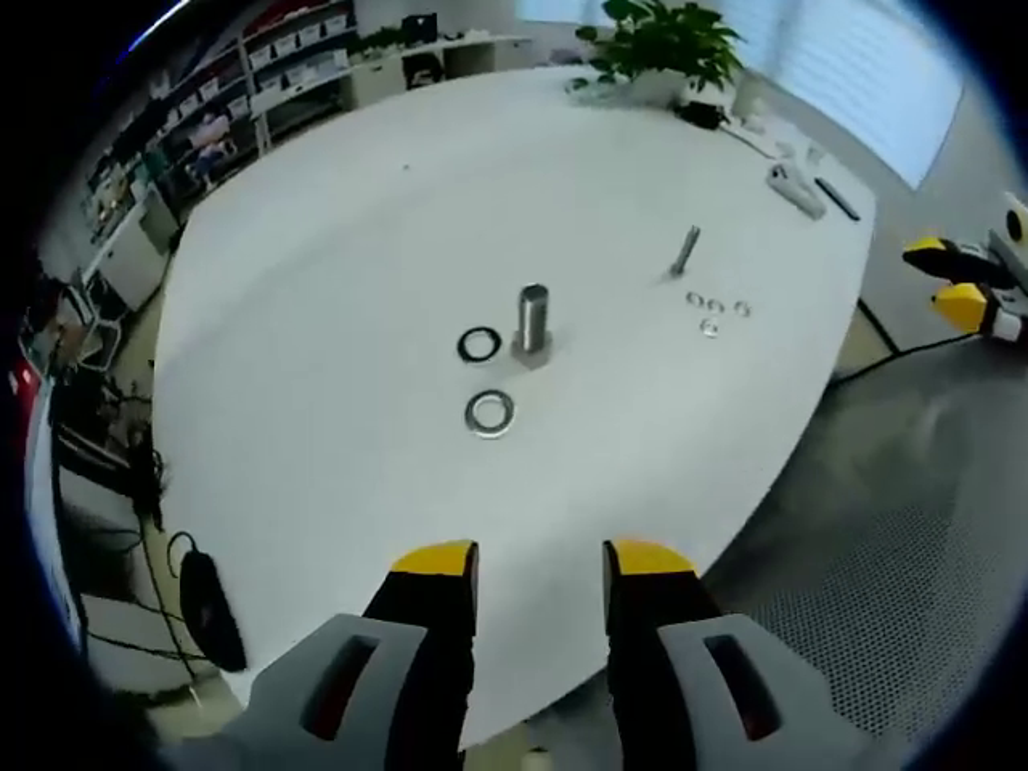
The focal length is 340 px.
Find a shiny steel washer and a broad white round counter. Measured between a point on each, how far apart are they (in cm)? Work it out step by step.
Shiny steel washer: pixel (490, 413), depth: about 23.9 cm
Broad white round counter: pixel (322, 322), depth: about 27.2 cm
Difference in the image plane: about 18.9 cm
Depth difference = 27.2 - 23.9 = 3.3 cm
Straight-line distance = sqrt(difference in the image plane^2 + depth difference^2) = sqrt(18.9^2 + 3.3^2) = 19.2 cm
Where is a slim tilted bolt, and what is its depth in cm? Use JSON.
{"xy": [686, 249], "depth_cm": 27.7}
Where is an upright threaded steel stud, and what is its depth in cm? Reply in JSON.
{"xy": [532, 323], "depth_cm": 21.8}
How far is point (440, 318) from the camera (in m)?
0.27
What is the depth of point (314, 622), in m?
0.16
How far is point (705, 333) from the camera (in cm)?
27.8
